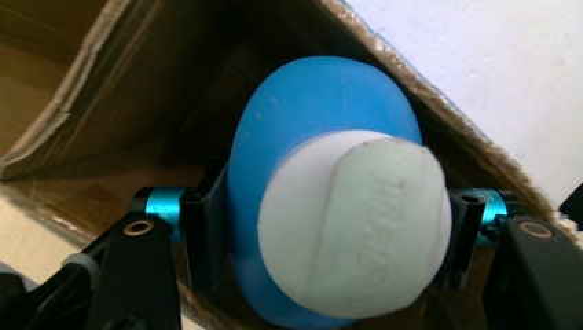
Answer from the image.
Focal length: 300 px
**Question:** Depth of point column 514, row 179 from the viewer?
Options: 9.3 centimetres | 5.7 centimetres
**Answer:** 9.3 centimetres

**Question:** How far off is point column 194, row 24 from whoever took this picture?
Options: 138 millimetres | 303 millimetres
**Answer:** 138 millimetres

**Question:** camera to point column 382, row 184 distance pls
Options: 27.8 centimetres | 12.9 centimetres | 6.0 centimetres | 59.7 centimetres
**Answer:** 6.0 centimetres

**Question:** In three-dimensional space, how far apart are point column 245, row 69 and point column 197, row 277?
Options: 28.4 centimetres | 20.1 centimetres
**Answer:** 20.1 centimetres

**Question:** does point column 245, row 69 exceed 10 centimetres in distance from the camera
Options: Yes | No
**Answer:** Yes

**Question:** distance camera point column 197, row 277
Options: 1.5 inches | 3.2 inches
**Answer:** 3.2 inches

